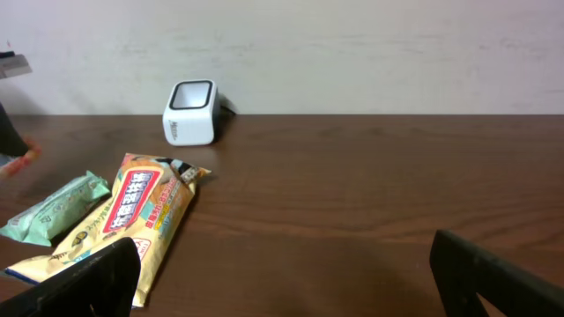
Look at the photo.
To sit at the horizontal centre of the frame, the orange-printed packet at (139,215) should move right.
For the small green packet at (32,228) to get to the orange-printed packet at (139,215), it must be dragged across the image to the right.
